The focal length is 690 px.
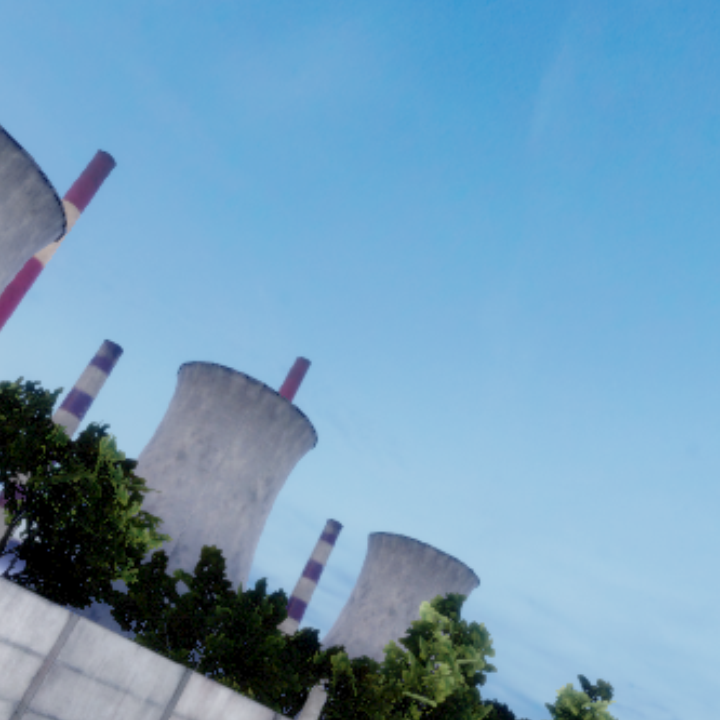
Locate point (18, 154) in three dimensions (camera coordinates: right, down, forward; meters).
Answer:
(-36.91, -20.96, 77.24)

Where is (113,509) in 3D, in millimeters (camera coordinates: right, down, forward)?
(-6344, 3943, 16967)

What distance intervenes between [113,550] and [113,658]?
178 inches

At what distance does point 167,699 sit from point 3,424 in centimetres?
827

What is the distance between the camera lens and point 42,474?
1645cm

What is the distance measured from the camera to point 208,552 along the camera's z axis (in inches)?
822

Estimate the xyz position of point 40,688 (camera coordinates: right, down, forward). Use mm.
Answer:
(-5942, 6128, 11603)

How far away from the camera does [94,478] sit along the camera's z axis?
54.8 ft

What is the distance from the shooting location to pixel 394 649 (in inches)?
995

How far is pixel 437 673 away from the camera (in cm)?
2335

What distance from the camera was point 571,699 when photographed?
106 feet

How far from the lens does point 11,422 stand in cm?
1737

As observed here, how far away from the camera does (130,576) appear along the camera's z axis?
18.6 m

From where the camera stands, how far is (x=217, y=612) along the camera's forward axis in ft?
70.6

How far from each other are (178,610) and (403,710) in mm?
9406
